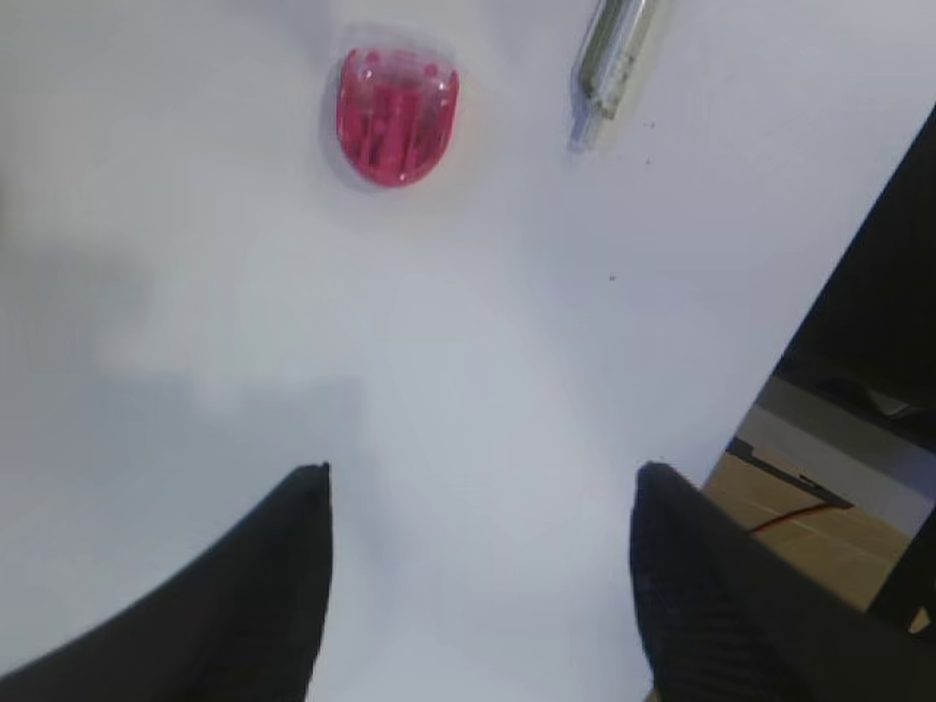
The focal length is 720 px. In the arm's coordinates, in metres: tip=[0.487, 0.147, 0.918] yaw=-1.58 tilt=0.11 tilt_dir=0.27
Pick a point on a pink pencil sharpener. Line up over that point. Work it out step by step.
Pink pencil sharpener: at (398, 94)
Where the gripper would land: (489, 315)
Offset right in the image ≈ -0.030 m
Offset up in the image ≈ 0.073 m
Image right, in the arm's axes = (cos(yaw), sin(yaw)) = (cos(-1.58), sin(-1.58)) = (-0.009, -1.000)
Image up, in the arm's axes = (-sin(yaw), cos(yaw)) = (1.000, -0.009)
Move = offset right · image right + offset up · image up = -0.030 · (-0.009, -1.000) + 0.073 · (1.000, -0.009) = (0.073, 0.029) m
Goal = tip + move = (0.487, 0.147) + (0.073, 0.029) = (0.560, 0.176) m
Length of the move = √(0.073² + 0.029²) = 0.079 m
Lined up to begin with (within 0.02 m)? 0.079 ≥ 0.02, so no
